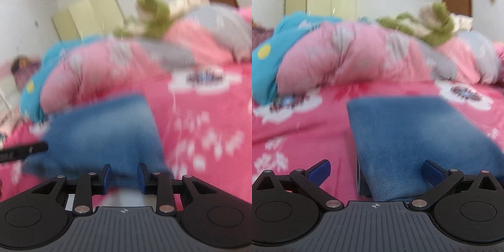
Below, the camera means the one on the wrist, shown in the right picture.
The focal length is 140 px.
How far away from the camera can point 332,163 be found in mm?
183

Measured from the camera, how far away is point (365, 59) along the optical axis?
37.5cm

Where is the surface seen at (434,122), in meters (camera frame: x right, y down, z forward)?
(0.081, -0.005, 0.202)

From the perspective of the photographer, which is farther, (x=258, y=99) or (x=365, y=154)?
(x=258, y=99)

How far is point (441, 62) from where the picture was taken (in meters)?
0.428

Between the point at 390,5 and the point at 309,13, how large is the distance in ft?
4.060

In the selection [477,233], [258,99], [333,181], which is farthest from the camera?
[258,99]

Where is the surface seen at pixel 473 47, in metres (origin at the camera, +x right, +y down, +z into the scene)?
(0.364, -0.300, 0.408)

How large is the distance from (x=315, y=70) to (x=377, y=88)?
0.183 meters

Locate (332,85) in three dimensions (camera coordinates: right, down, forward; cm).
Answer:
(-13.4, -12.3, 41.3)

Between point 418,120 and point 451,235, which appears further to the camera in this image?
point 418,120

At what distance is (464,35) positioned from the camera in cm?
42.6

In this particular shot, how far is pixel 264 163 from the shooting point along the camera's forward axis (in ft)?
0.555

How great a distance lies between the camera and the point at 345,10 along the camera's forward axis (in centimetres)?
141.8

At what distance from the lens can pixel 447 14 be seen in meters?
0.325

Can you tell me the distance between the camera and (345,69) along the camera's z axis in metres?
0.385

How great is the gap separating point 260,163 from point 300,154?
74mm

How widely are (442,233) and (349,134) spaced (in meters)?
0.211

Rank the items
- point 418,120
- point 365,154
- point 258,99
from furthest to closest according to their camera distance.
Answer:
point 258,99 > point 418,120 > point 365,154

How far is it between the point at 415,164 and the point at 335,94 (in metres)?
0.315

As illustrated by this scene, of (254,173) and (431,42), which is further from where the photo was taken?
(431,42)

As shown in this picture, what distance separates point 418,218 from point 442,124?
0.579 ft

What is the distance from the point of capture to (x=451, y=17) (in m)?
0.341
